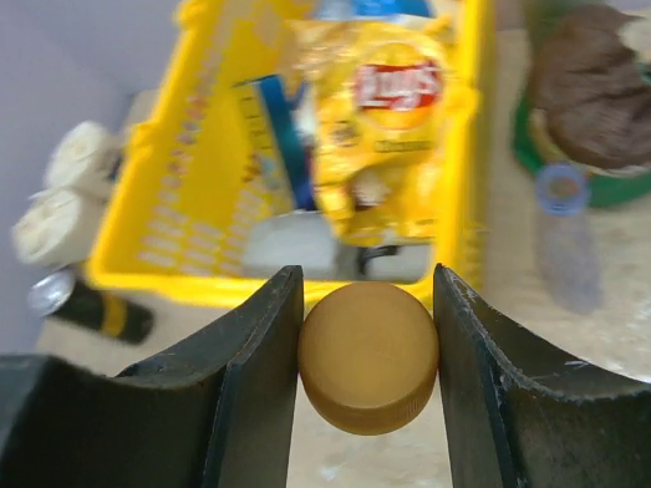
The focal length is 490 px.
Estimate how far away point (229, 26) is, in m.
0.562
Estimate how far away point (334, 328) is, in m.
0.133
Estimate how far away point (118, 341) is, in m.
0.651
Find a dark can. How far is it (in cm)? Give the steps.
Pixel: (60, 296)
Opposite edges: (33, 286), (152, 322)
Apparent size = √((152 − 33)² + (322 − 286)²) = 124 px
True size ≈ 15.2 cm
Depth = focal length × true size ÷ apparent size = 490 × 15.2 ÷ 124 = 60.1 cm
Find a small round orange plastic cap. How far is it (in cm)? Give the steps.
Pixel: (367, 337)
Opposite edges: (368, 281), (368, 433)
Apparent size = 433 − 281 = 152 px
True size ≈ 4.1 cm
Depth = focal length × true size ÷ apparent size = 490 × 4.1 ÷ 152 = 13.2 cm
